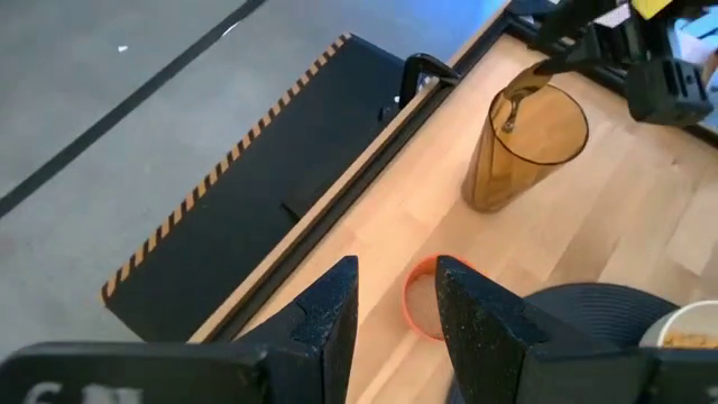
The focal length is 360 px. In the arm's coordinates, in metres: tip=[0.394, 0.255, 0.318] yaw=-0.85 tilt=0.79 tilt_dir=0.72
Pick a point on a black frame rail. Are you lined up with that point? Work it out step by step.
Black frame rail: at (352, 185)
Where the gripper would land, going straight down: (374, 346)
Error right in the image ≈ -0.024 m
Error up in the image ≈ 0.190 m
Image right, in the arm's axes = (cos(yaw), sin(yaw)) = (cos(-0.85), sin(-0.85)) = (0.660, -0.751)
Image up, in the arm's axes = (-sin(yaw), cos(yaw)) = (0.751, 0.660)
Move = error right × image right + error up × image up = -0.024 × (0.660, -0.751) + 0.190 × (0.751, 0.660) = (0.127, 0.143) m
Goal = tip + move = (0.394, 0.255) + (0.127, 0.143) = (0.521, 0.398) m
Distance to move = √(0.127² + 0.143²) = 0.191 m
Lined up (within 0.02 m)? 0.191 ≥ 0.02, so no
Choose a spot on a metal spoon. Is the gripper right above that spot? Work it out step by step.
Metal spoon: at (518, 100)
Where the gripper would land, going straight down: (374, 346)
Error right in the image ≈ 0.143 m
Error up in the image ≈ 0.214 m
Image right, in the arm's axes = (cos(yaw), sin(yaw)) = (cos(-0.85), sin(-0.85)) = (0.660, -0.751)
Image up, in the arm's axes = (-sin(yaw), cos(yaw)) = (0.751, 0.660)
Move = error right × image right + error up × image up = 0.143 × (0.660, -0.751) + 0.214 × (0.751, 0.660) = (0.255, 0.034) m
Goal = tip + move = (0.394, 0.255) + (0.255, 0.034) = (0.649, 0.289) m
Distance to move = √(0.255² + 0.034²) = 0.257 m
Lined up (within 0.02 m)? 0.257 ≥ 0.02, so no
